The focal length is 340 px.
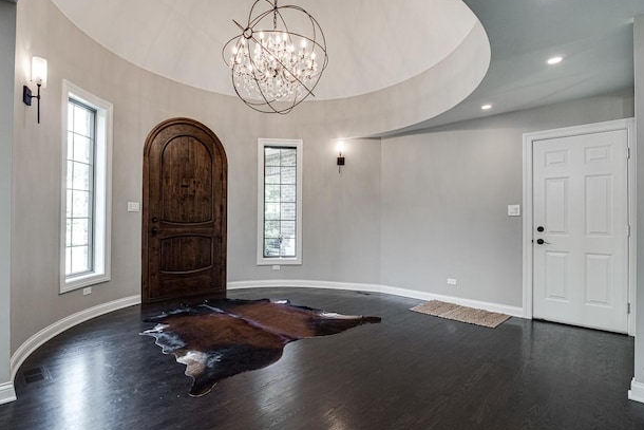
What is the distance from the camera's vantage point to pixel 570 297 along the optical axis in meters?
3.77

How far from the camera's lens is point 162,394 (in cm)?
220

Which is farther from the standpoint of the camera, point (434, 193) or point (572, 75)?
point (434, 193)

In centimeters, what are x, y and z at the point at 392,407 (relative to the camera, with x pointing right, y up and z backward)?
(43, -118, -208)

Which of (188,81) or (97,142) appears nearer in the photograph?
(97,142)

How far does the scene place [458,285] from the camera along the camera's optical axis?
15.2ft

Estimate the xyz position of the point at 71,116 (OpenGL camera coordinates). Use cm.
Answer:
(-271, 106, -369)

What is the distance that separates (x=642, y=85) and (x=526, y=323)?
260cm

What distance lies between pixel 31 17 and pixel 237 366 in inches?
130

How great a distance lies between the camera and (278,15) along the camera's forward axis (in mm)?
4860

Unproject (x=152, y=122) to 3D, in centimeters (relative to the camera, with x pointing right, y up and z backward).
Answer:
(-230, 126, -463)

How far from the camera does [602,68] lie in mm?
2966

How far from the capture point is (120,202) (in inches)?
168

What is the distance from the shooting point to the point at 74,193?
12.3 feet

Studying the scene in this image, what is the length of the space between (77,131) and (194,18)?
2141 millimetres

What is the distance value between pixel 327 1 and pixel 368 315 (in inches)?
163

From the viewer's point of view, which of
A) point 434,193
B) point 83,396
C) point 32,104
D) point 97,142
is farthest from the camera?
point 434,193

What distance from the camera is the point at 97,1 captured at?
3.66 m

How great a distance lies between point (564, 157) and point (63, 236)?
17.6 ft

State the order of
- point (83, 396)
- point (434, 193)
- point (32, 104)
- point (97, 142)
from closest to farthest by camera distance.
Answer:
point (83, 396) < point (32, 104) < point (97, 142) < point (434, 193)

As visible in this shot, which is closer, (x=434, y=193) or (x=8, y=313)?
(x=8, y=313)

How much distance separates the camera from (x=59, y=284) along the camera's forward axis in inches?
133

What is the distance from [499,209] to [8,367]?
484cm
